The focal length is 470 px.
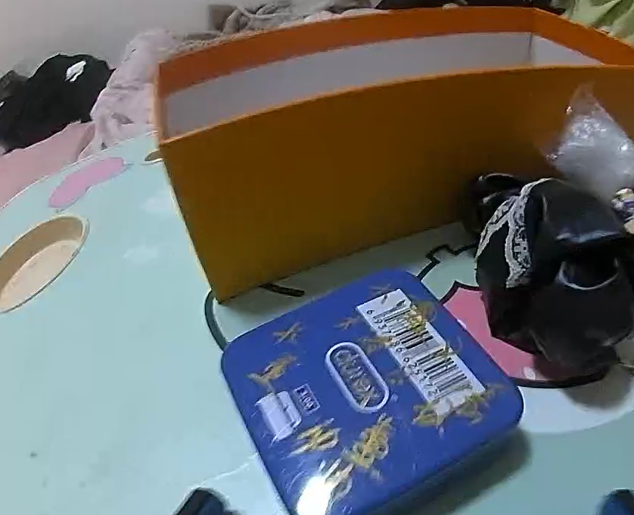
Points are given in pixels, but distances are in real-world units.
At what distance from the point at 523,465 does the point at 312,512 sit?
0.203 feet

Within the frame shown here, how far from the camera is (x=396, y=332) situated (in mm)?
125

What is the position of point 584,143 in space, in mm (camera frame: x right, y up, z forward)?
(103, 52, 163)

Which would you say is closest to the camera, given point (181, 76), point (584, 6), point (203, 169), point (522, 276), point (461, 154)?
point (522, 276)

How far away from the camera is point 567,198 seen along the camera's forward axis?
12.0 cm

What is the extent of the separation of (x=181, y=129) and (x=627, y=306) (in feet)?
0.787

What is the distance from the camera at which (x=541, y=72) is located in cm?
15.6

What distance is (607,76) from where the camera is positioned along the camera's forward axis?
0.163 meters

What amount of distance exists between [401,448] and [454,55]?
0.263 metres

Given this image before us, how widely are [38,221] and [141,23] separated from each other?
3.777 feet

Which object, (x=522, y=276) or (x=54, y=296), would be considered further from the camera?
(x=54, y=296)

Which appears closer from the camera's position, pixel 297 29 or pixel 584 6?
pixel 297 29

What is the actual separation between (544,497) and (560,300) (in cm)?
5.5

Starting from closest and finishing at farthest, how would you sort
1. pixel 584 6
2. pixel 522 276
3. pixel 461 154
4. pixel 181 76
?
1. pixel 522 276
2. pixel 461 154
3. pixel 181 76
4. pixel 584 6

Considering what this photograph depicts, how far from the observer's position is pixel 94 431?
142 millimetres

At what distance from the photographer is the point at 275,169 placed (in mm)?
159

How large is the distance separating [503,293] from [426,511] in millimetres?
68

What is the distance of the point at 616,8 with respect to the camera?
2.624 ft

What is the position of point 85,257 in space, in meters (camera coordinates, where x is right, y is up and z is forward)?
(-0.123, 0.006, 0.226)

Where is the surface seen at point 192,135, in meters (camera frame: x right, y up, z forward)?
(-0.040, 0.040, 0.141)

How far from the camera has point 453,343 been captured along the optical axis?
11.9cm

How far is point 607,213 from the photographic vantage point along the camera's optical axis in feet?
0.372

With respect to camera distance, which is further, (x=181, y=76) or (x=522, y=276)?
(x=181, y=76)
